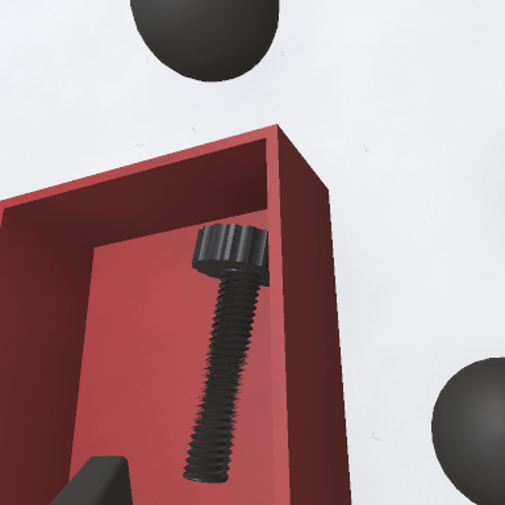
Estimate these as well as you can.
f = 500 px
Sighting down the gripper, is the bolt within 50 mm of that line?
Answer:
Yes.
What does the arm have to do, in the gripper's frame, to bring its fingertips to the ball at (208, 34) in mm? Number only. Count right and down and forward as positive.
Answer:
(-46, -111, 135)
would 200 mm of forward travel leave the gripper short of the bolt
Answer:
No.
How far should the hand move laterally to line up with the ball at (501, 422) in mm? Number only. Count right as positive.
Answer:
45
